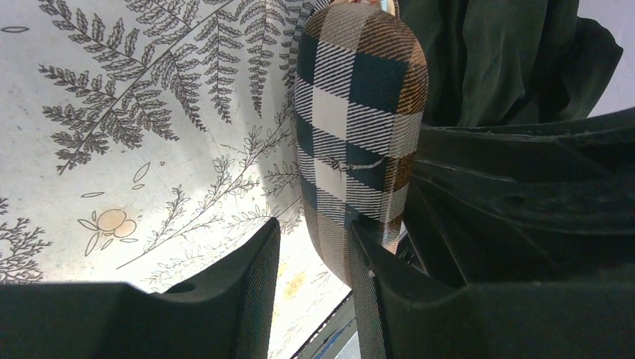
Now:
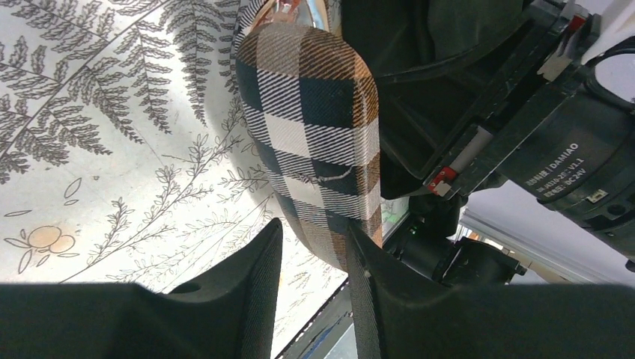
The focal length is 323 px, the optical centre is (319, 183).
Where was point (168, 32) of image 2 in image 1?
[241, 23]
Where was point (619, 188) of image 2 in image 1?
moved
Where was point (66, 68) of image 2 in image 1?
[152, 52]
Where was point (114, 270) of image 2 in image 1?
[165, 258]
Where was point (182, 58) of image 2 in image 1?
[250, 49]
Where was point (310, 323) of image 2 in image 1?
[324, 324]
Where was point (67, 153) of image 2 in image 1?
[141, 137]
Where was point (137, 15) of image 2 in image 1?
[218, 4]
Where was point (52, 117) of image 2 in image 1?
[134, 100]
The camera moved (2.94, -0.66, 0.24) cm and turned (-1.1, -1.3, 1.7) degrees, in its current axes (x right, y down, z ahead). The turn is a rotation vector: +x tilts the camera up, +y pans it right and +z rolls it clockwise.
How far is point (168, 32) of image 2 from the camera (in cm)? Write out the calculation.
Match in image 1: (241, 23)
Lens distortion: small
With the camera's turn undone = (241, 23) rotated by (1.1, 1.3, -1.7) degrees = (243, 18)
Shift in x = 243 - 168 = 75 px
Pixels from centre = 243 - 319 = -76 px
Depth = (focal length · move right - pixels from centre · move ahead) / shift = (323 · 2.94 - (-76) · 0.24) / 75 = (949.62 - (-18.24)) / 75 = 967.86 / 75 = 12.9 cm
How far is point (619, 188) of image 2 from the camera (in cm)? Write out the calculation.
Match in image 1: it moved, so can't triangulate
Depth ≈ 14.0 cm
